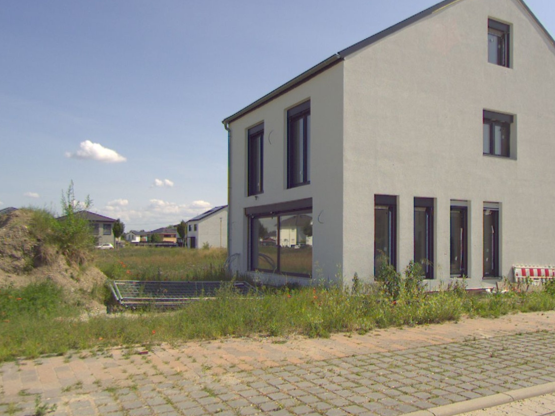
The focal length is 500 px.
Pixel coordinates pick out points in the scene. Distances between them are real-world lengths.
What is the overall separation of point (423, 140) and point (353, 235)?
360 centimetres

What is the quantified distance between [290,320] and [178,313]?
193 centimetres

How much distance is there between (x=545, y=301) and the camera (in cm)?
1010

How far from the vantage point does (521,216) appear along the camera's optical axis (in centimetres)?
1610

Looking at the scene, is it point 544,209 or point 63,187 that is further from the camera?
point 544,209

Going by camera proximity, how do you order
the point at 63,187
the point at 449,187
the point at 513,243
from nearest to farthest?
the point at 63,187
the point at 449,187
the point at 513,243

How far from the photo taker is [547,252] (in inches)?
655

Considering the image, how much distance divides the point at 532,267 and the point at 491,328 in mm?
10004

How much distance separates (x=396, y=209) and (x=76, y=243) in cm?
826

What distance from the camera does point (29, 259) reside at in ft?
36.0

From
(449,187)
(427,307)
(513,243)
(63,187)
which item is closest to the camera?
(427,307)

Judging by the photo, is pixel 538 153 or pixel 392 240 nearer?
pixel 392 240

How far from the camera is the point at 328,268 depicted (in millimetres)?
13175

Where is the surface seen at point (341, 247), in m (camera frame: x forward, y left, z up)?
(12.76, -1.65, -0.99)

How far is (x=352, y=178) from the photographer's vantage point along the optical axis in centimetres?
1299

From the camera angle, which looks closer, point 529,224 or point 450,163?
point 450,163

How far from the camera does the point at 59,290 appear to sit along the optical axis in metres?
10.3

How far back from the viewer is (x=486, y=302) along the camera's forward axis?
31.9ft

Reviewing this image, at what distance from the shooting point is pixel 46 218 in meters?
11.1

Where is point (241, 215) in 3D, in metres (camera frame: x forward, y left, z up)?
(18.60, 1.32, -0.27)

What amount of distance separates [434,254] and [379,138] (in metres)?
3.65

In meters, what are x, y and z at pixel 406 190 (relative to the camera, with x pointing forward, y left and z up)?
(13.83, -3.62, 0.46)

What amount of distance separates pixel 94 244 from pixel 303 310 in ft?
22.7
